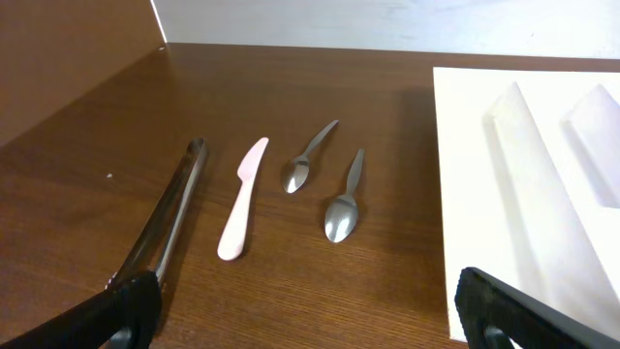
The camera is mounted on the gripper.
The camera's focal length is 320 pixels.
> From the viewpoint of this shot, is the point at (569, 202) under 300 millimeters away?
Yes
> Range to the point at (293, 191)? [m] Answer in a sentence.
The depth of the point at (293, 191) is 0.319 meters.
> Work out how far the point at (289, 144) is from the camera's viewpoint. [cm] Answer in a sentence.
In this image, the depth of the point at (289, 144) is roughly 37.7 centimeters.
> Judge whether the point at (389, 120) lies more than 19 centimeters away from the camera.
Yes
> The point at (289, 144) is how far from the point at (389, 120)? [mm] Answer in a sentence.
The point at (389, 120) and the point at (289, 144) are 133 millimeters apart.
